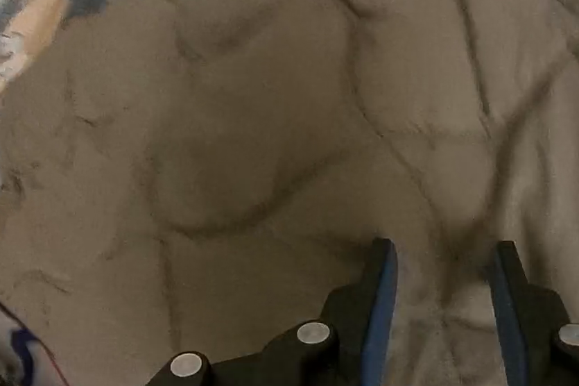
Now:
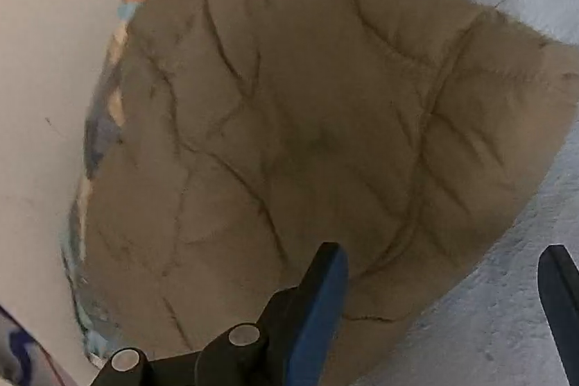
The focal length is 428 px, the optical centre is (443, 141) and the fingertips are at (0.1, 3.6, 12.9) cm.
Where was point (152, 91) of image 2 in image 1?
[318, 6]
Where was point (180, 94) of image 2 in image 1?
[377, 46]
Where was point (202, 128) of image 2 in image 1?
[405, 115]
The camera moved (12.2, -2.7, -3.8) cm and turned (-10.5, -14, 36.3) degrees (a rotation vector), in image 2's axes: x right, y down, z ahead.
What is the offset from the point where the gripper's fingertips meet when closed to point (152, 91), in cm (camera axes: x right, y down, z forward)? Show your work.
Match in image 1: (318, 6)
Lens distortion: too large to triangulate
Depth ≈ 21.4 cm
Right of the camera ≈ -17.6 cm
Down from the camera ≈ -3.0 cm
Offset = (right, down, depth) − fingertips = (-17.6, -3.0, 21.4) − (0.1, 3.6, 12.9) = (-17.7, -6.6, 8.5) cm
Between the fingers? no
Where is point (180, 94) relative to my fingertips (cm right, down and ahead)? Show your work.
Match in image 1: (377, 46)
Lens distortion: too large to triangulate
Depth ≈ 19.1 cm
Right of the camera ≈ -13.7 cm
Down from the camera ≈ -2.5 cm
Offset = (right, down, depth) − fingertips = (-13.7, -2.5, 19.1) − (0.1, 3.6, 12.9) = (-13.8, -6.1, 6.2) cm
Between the fingers? no
